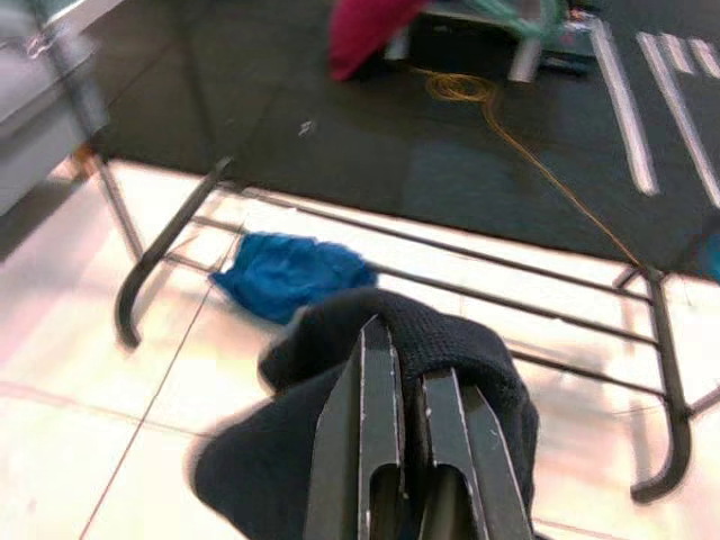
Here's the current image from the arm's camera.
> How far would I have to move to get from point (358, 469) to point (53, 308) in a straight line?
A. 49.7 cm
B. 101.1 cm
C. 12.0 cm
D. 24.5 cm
B
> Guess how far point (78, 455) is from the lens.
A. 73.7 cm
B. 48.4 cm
A
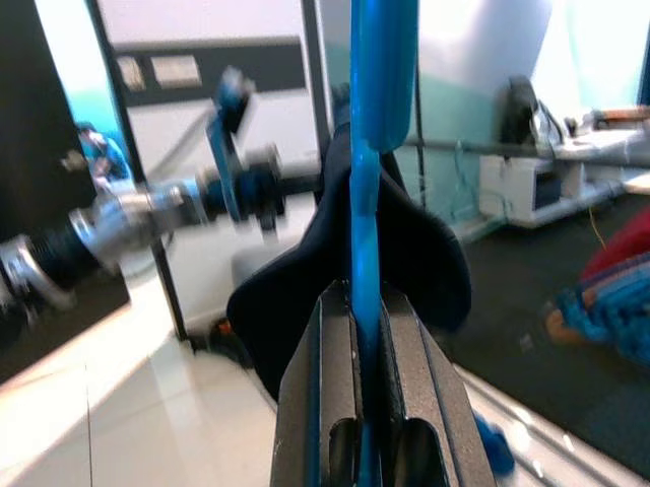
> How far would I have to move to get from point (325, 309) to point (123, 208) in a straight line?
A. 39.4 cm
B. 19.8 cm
A
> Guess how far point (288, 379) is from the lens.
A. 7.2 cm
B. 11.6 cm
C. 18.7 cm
A
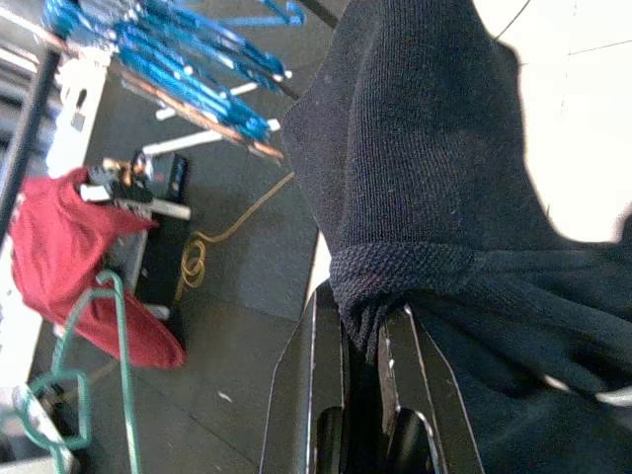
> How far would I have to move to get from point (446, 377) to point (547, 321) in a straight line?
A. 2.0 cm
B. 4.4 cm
B
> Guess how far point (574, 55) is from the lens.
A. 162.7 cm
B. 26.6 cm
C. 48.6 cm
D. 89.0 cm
D
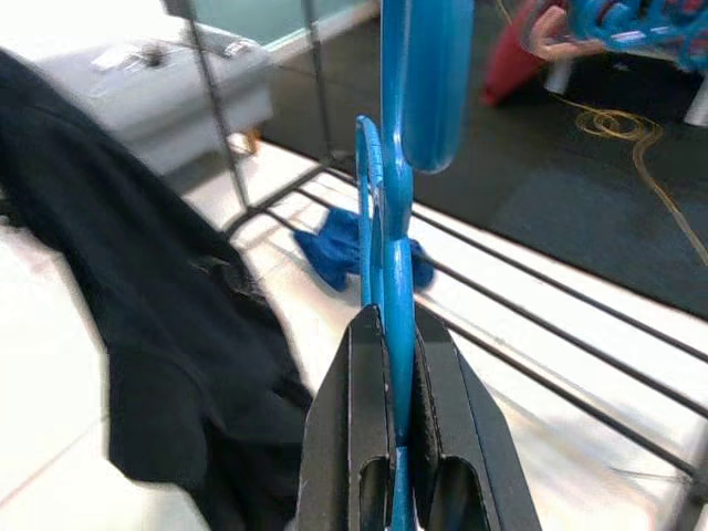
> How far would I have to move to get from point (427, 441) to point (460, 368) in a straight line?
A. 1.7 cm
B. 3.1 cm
A
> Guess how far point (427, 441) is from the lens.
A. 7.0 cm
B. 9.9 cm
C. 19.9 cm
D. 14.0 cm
A
